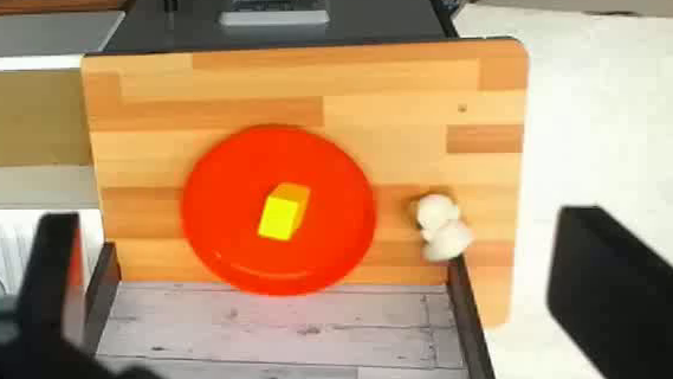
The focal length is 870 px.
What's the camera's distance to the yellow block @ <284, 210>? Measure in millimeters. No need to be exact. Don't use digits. Eight hundred twenty-three millimetres.
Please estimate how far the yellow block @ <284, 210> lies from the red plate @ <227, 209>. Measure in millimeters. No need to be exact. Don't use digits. Sixty-three millimetres.
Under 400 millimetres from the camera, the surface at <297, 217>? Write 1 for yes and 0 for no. 0
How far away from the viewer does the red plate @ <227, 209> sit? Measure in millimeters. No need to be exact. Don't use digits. Eight hundred forty-nine millimetres.
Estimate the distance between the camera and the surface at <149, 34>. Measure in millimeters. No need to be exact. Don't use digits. Eight hundred fifty millimetres.
